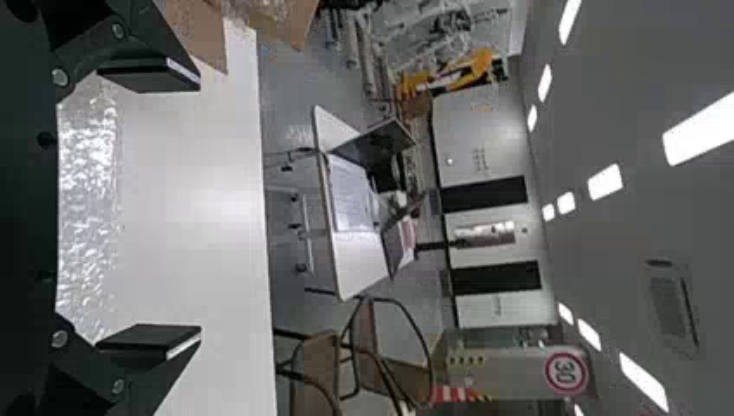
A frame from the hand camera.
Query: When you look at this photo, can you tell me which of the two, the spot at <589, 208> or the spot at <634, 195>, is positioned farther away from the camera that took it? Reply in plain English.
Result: In this photo, of the spot at <589, 208> and the spot at <634, 195>, the more distant one is the spot at <589, 208>.
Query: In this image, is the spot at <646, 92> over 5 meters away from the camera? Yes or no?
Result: no
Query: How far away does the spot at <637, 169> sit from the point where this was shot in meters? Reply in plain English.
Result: The distance between the lens and the spot at <637, 169> is 3.70 meters.
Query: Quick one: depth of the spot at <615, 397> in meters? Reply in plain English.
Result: In this image, the depth of the spot at <615, 397> is roughly 5.16 meters.
